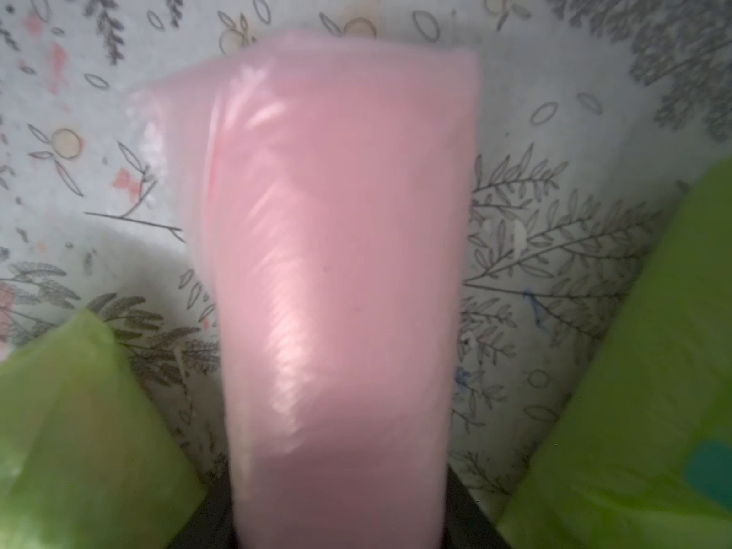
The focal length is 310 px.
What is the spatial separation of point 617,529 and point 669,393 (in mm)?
30

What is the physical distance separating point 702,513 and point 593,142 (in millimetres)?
82

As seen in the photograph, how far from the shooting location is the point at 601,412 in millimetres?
85

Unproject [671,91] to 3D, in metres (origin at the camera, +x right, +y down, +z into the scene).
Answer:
(0.081, -0.046, 0.091)

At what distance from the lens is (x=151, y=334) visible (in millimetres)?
93

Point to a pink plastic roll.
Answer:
[331,261]

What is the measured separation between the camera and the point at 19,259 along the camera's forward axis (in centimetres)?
8.6

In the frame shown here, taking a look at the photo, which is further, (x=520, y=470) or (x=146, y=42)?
(x=520, y=470)

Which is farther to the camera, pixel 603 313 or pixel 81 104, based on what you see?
pixel 603 313

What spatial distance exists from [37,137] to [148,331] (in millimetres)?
61

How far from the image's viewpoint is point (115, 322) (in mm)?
91

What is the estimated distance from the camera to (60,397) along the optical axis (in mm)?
60

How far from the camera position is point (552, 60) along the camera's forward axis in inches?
3.43

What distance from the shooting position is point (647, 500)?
7.1 centimetres

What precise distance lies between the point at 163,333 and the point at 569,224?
0.418 ft

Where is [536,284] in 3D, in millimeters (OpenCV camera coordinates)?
(51, 3, 98)

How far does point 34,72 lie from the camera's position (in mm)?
78
